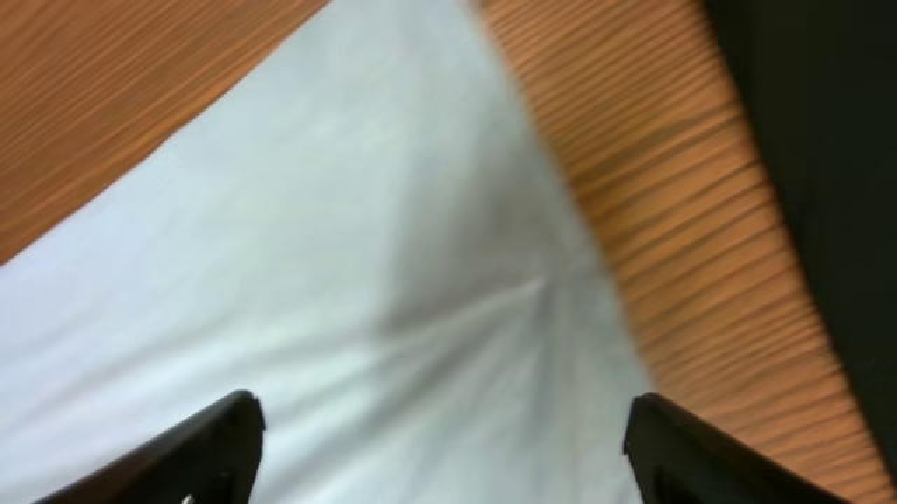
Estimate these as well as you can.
Would a leftward move of the gripper carry it toward the dark garment at pixel column 808, row 48?
1: Yes
2: No
2

In this photo, which way must the dark garment at pixel column 808, row 48 travel vertically to reach the grey garment at pixel column 334, row 259: up or down?
1: down
2: up
1

Could you check if the dark garment at pixel column 808, row 48 is to the left or right of the grey garment at pixel column 334, row 259 in this image?
1: right
2: left
1

